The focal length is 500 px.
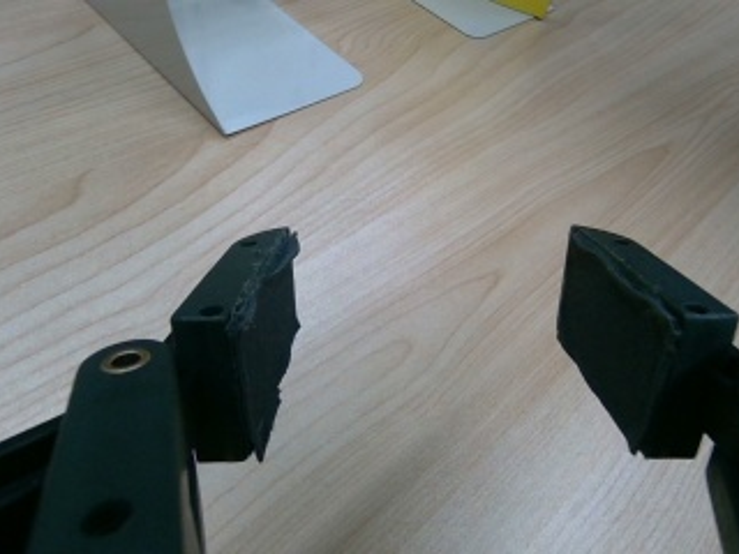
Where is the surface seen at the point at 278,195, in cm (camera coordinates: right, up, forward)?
(-3.6, 3.3, 20.2)

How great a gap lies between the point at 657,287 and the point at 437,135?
175 mm

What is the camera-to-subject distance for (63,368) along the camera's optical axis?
0.496 ft

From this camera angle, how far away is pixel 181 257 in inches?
7.05

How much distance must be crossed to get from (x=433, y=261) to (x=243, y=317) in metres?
0.122

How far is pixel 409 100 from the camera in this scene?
9.90 inches

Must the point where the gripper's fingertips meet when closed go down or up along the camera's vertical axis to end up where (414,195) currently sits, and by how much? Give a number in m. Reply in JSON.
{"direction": "up", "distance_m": 0.041}

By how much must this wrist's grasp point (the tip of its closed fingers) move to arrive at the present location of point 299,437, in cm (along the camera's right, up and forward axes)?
(-3.6, -4.0, 3.5)

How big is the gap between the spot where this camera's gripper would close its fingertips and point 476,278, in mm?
82

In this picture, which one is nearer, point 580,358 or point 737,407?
point 737,407

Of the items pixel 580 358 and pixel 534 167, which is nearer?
pixel 580 358

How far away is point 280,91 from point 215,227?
0.292 ft

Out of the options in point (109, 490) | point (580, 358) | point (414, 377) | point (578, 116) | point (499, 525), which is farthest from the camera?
point (578, 116)

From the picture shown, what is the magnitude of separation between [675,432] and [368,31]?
0.890 feet

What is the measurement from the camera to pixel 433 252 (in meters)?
0.195

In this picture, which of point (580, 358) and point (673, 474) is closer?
point (580, 358)

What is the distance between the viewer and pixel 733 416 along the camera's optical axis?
0.069m

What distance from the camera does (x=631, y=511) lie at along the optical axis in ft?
0.476

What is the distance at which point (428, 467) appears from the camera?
14.6cm

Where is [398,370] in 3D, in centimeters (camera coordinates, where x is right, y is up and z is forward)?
(1.0, -3.1, 16.4)

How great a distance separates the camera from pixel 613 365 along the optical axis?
0.087m

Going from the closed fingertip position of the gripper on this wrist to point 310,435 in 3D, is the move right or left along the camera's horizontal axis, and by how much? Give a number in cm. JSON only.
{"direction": "left", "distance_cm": 3.3}

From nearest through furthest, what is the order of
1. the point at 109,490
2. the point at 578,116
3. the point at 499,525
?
the point at 109,490 < the point at 499,525 < the point at 578,116

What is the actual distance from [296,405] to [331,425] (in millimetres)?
12

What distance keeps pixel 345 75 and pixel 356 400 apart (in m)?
0.174

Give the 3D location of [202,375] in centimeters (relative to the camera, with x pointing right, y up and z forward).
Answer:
(-2.5, -1.5, 7.7)

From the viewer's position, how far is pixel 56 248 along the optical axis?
6.90 inches
